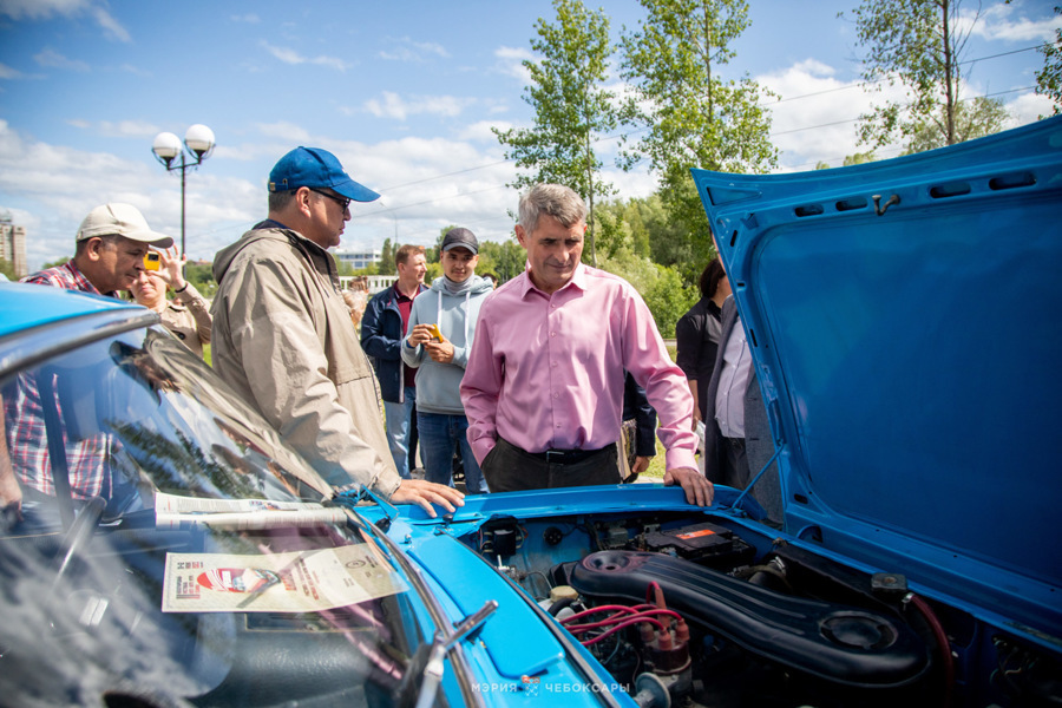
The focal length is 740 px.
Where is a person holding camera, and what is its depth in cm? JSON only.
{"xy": [182, 302], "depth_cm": 298.0}
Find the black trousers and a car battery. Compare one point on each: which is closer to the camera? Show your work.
Black trousers: at (544, 472), depth ≈ 203.6 cm
Car battery: at (701, 544), depth ≈ 157.0 cm
Comparison: 157.0 < 203.6
Closer: car battery
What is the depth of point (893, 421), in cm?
133.3
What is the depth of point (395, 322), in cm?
360.6
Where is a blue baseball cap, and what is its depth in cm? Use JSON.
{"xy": [316, 175], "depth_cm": 178.2}
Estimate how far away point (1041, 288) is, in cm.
108.7
